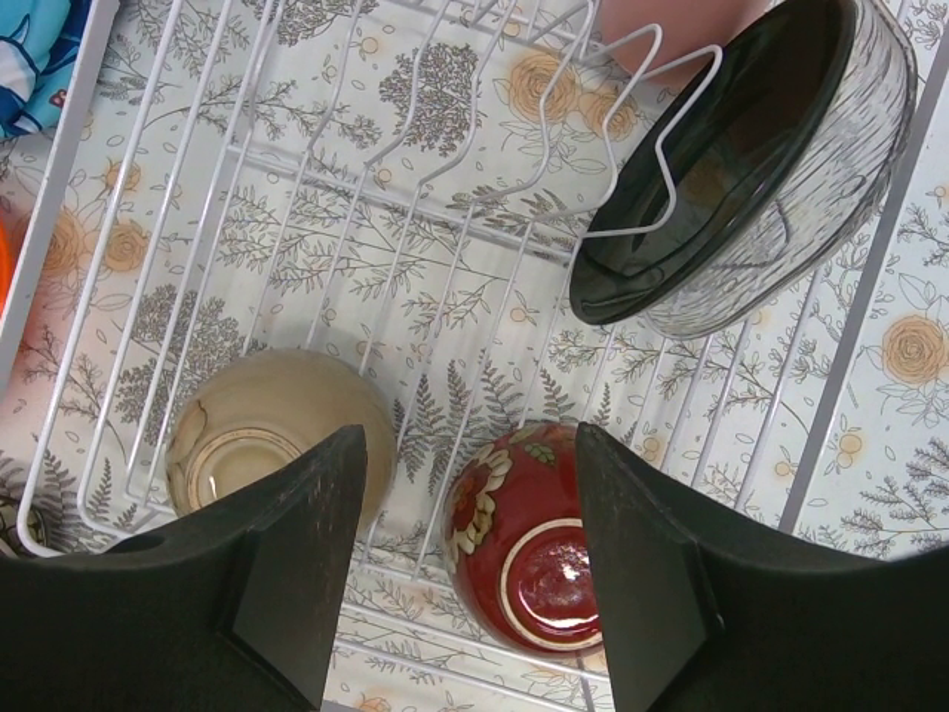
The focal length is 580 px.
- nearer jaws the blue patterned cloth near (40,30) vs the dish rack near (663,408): The dish rack.
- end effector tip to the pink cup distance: 21 centimeters.
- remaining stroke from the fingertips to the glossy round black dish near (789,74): 13 centimeters.
